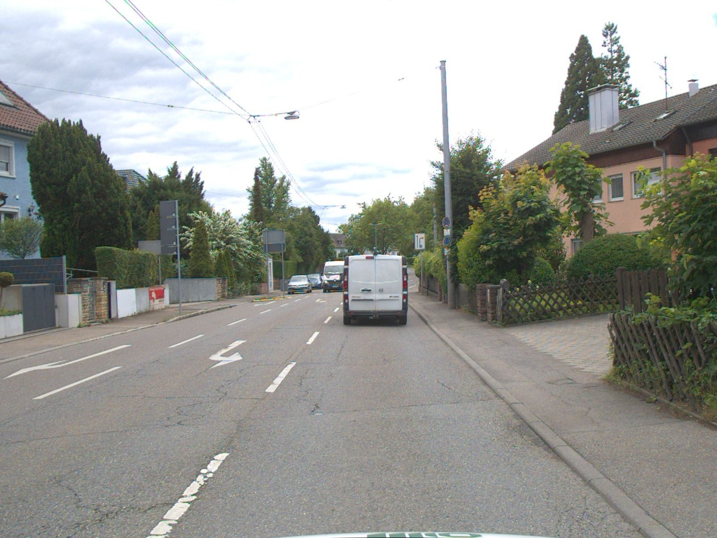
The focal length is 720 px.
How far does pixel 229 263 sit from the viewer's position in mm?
46458

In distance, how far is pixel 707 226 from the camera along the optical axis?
7.57 meters

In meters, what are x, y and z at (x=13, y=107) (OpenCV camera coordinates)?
(-15.87, -7.07, 33.94)

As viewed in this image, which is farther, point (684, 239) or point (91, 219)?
point (91, 219)

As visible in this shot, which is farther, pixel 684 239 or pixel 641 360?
pixel 641 360

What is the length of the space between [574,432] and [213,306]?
93.3 feet

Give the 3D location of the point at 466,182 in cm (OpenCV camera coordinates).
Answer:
(395, -302, 2627)

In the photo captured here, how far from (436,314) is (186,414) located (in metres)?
16.3

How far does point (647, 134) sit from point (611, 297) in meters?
14.8

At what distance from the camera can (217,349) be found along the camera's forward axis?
14.7 meters

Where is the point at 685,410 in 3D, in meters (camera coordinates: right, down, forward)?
(3.27, 1.35, 7.13)

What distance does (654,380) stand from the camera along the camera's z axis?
8.04 metres

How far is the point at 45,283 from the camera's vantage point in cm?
2202

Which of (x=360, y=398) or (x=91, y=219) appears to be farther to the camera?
(x=91, y=219)

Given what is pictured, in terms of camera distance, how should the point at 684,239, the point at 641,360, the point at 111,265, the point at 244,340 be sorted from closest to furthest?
1. the point at 684,239
2. the point at 641,360
3. the point at 244,340
4. the point at 111,265

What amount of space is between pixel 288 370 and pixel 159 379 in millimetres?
1939

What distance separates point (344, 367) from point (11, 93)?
97.7 ft

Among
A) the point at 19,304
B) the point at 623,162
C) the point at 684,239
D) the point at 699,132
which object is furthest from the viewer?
the point at 623,162

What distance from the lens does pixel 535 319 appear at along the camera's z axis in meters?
17.5

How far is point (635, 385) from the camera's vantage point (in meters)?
8.49

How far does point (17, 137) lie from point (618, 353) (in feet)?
98.9

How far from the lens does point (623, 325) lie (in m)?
8.96

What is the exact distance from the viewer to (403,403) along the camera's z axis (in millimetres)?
8424
